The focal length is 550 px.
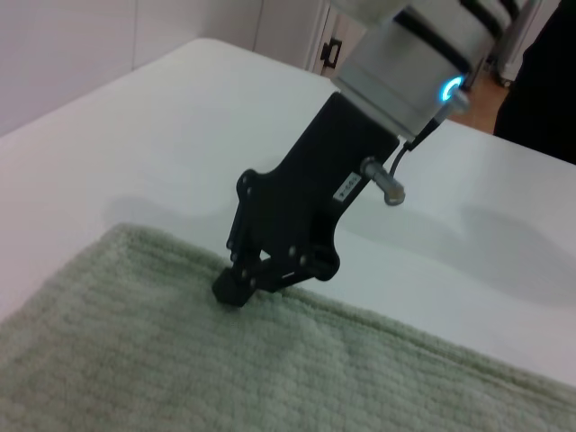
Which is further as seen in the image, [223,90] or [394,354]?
[223,90]

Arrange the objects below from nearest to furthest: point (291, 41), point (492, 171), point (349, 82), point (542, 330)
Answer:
point (349, 82) → point (542, 330) → point (492, 171) → point (291, 41)

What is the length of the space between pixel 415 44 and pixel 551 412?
0.742ft

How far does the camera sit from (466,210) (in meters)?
0.52

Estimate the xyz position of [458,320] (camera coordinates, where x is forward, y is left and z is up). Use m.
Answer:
(0.388, -0.124, -0.072)

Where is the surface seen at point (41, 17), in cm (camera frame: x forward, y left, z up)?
(42.9, 18.6, 15.6)

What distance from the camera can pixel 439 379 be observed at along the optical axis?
0.32 m

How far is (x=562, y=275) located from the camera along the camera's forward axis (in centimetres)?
46.6

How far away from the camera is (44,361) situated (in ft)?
0.91

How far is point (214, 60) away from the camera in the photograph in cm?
67.6

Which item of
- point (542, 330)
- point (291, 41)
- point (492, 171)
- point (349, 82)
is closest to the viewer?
point (349, 82)

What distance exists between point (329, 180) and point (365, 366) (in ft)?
0.39

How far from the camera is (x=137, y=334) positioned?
0.30 m

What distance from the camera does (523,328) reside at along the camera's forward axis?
1.304 ft

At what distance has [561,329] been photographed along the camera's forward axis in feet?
1.33

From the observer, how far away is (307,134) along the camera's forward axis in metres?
0.27

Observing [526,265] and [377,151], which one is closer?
[377,151]

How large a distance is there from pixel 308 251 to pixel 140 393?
0.359 ft

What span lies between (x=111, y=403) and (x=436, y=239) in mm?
301

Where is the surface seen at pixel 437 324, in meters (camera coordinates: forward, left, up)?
(0.381, -0.107, -0.073)

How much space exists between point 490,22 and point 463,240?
0.26 m

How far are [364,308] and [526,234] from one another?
21.8cm

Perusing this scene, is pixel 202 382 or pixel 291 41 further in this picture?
pixel 291 41
